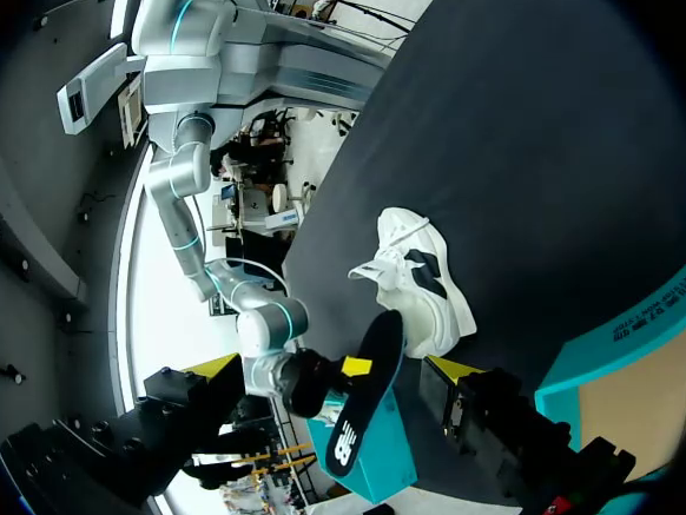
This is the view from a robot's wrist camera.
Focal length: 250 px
Q: how far between the spot at <121, 216> and the spot at <159, 126>
a) 3133 mm
b) 725 mm
c) 1507 mm
d) 349 mm
A: a
Q: how far between the spot at <402, 84> and the spot at <258, 86>
a) 275 mm
b) 421 mm
A: b
Q: how far between the spot at <402, 365> and the spot at <250, 180>
a) 1724 mm
b) 3771 mm
A: b
Q: Find the depth of the spot at <121, 216>.
a) 4968 mm
b) 2444 mm
A: b
